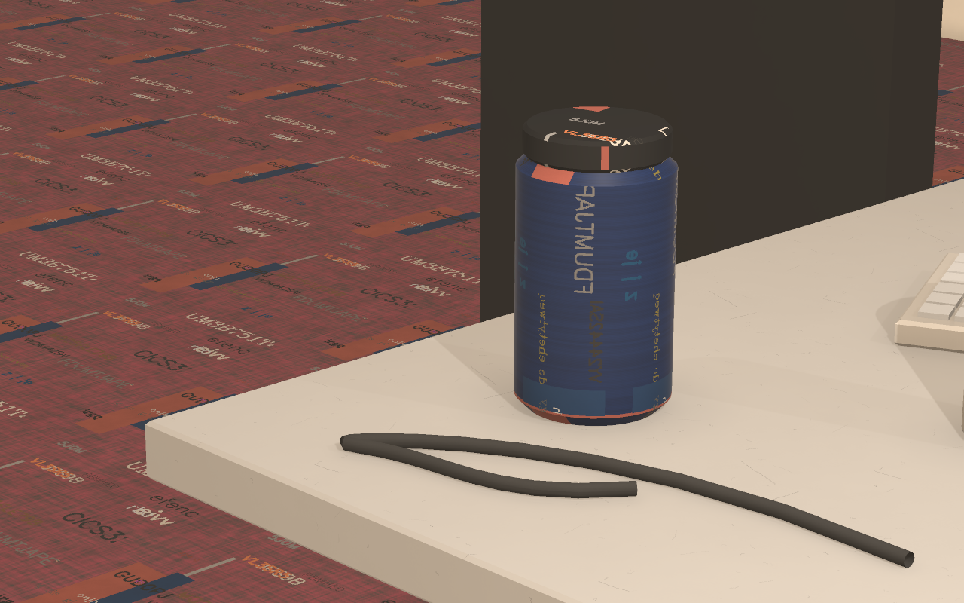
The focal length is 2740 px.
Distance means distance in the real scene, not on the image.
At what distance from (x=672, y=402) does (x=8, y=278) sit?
2.604 m

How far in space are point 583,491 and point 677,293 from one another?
305mm

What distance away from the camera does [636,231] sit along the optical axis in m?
1.264

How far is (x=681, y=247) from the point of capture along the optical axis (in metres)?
2.840

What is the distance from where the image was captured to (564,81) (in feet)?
9.561

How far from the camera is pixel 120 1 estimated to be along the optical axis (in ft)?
18.390

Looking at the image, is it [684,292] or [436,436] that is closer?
[436,436]

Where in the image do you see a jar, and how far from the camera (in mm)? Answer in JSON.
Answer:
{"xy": [595, 265], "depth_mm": 1264}

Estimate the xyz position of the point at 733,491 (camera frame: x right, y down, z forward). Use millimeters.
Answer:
(110, 83, 1200)

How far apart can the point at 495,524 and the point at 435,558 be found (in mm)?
33

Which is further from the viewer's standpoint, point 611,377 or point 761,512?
point 611,377

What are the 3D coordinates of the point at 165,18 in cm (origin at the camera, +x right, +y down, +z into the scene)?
(-63.0, -56.3, 545.5)

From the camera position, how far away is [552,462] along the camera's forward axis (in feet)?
4.093

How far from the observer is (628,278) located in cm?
126.9

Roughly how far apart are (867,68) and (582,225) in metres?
1.402

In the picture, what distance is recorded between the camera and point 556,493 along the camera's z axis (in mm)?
1206

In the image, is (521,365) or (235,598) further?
(235,598)

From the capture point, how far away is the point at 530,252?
1.279 meters
